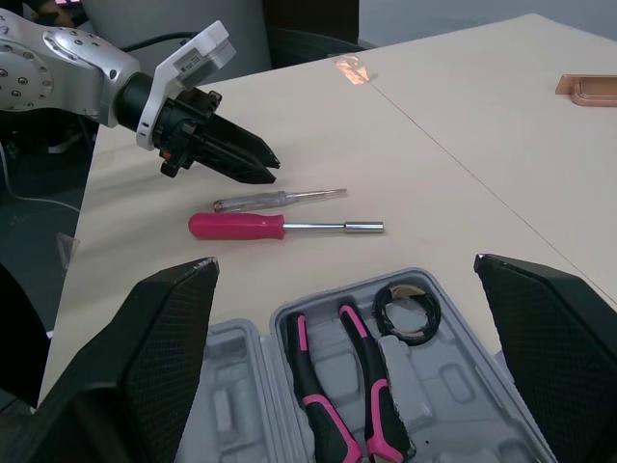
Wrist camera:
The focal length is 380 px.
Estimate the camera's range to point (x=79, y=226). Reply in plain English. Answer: Measured from the camera, point (x=79, y=226) is 0.380m away.
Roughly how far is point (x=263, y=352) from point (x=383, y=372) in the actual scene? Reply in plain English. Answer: Point (x=383, y=372) lies at a distance from point (x=263, y=352) of about 0.078m.
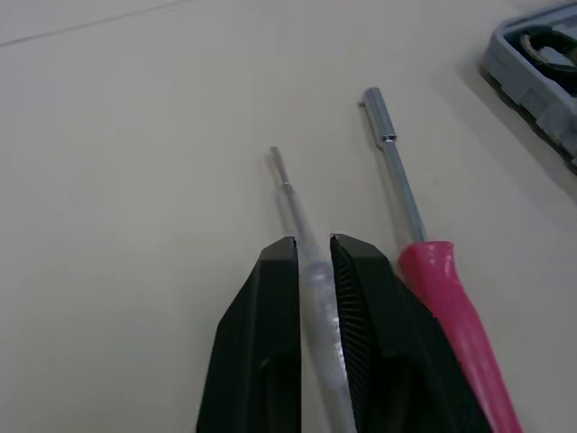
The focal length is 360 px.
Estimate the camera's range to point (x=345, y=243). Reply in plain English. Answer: Measured from the camera, point (x=345, y=243) is 0.088m away.
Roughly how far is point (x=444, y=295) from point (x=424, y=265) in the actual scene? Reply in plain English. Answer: Point (x=424, y=265) lies at a distance from point (x=444, y=295) of about 0.012m.
